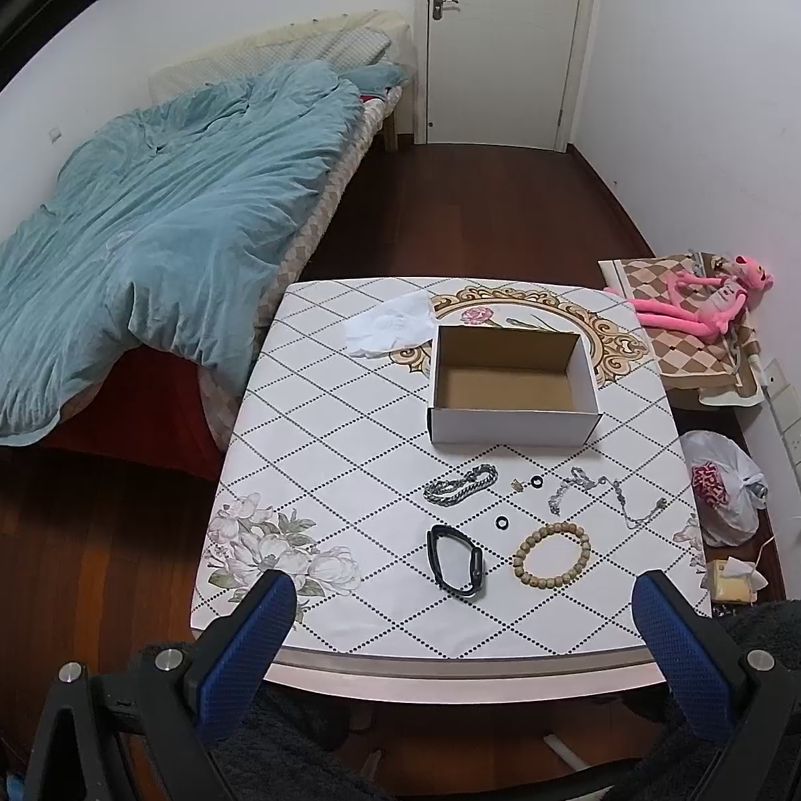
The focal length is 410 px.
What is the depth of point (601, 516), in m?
0.427
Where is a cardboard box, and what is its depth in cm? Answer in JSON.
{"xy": [519, 387], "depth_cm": 50.2}
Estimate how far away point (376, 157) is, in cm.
180.6
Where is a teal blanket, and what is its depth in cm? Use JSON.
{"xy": [171, 218], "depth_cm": 42.5}
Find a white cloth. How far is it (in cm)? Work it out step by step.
Pixel: (400, 324)
Opposite edges: (346, 337), (434, 313)
Span in pixels = √((434 − 346)² + (337 − 313)²) = 91 px
True span ≈ 12.5 cm
Distance = focal length × true span / span in pixels = 410 × 12.5 / 91 = 56.3 cm
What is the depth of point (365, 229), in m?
1.406
